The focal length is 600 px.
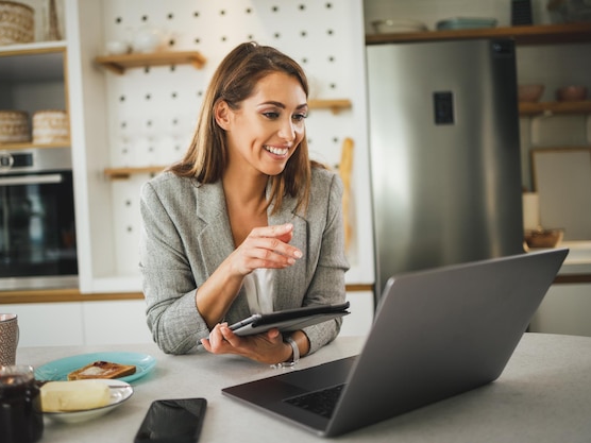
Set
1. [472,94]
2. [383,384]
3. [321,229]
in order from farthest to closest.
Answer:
[472,94], [321,229], [383,384]

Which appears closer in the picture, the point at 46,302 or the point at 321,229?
the point at 321,229

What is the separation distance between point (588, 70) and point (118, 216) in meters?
2.81

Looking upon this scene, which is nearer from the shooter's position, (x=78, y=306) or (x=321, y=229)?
(x=321, y=229)

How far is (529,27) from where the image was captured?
310 cm

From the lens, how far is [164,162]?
3270mm

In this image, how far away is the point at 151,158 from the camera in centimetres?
328

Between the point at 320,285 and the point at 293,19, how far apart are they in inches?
79.7

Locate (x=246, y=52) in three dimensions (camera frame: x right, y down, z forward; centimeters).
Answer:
(-13, -46, 163)

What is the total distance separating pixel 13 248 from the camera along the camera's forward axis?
3.00m

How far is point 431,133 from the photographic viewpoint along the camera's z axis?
2.83 m

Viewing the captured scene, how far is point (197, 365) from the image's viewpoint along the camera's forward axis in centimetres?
120

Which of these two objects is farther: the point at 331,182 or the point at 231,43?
the point at 231,43

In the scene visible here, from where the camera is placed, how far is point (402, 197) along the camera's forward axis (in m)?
2.84

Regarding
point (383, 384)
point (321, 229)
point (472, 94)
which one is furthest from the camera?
point (472, 94)

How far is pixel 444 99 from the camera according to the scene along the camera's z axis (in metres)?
2.83

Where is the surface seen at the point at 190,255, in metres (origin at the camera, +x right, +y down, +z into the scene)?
(-0.26, 0.09, 1.51)

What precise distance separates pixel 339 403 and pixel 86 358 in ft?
2.19

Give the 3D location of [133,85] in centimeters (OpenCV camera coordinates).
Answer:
(-89, -75, 330)

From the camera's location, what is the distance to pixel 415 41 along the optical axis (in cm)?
316

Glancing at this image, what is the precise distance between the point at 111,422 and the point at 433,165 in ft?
7.28

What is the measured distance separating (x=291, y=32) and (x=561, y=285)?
6.05 ft

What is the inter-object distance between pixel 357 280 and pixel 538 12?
195 centimetres
